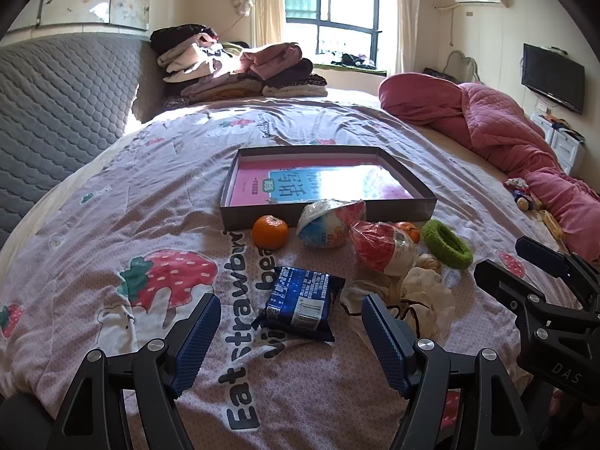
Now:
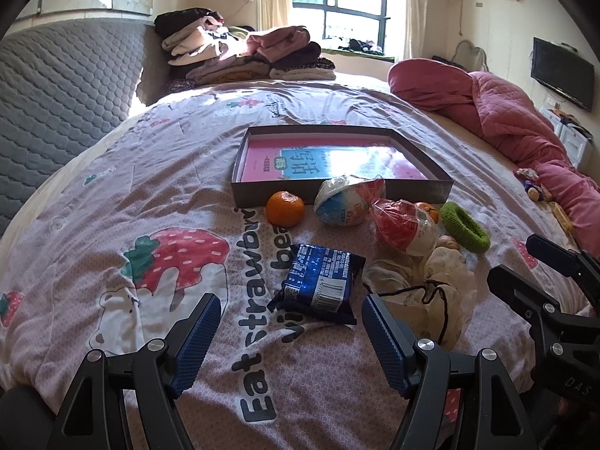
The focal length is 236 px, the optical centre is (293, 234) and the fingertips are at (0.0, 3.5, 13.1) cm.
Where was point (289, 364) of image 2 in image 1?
[271, 377]
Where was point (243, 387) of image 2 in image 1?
[229, 398]
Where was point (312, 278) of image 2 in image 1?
[292, 299]
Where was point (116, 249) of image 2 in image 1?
[112, 269]
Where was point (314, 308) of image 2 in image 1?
[294, 327]
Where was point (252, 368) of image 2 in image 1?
[237, 381]
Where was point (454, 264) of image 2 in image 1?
[431, 283]
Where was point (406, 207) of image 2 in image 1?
[384, 229]
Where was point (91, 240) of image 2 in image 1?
[89, 259]
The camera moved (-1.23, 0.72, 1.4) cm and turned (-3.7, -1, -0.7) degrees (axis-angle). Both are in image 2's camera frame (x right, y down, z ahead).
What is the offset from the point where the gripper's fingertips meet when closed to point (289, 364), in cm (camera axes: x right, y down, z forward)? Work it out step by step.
Same point in image 1: (271, 377)
Lens distortion: too large to triangulate
Depth by eye ~ 14.7 cm
Right of the camera ~ -0.2 cm
Down from the camera ~ 9.0 cm
From the fingertips = (right, down, depth) - fingertips = (-0.2, 9.0, 14.7) - (0.0, 3.5, 13.1) = (-0.2, 5.5, 1.6) cm
Would closing now pinch that exact spot? no
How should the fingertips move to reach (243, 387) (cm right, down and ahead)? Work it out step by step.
Same point in image 1: (229, 398)
Lens distortion: too large to triangulate
Depth by eye ~ 13.6 cm
Right of the camera ~ -3.5 cm
Down from the camera ~ 10.5 cm
From the fingertips = (right, down, depth) - fingertips = (-3.5, 10.5, 13.6) - (0.0, 3.5, 13.1) = (-3.5, 7.0, 0.5) cm
Would closing now pinch that exact spot? no
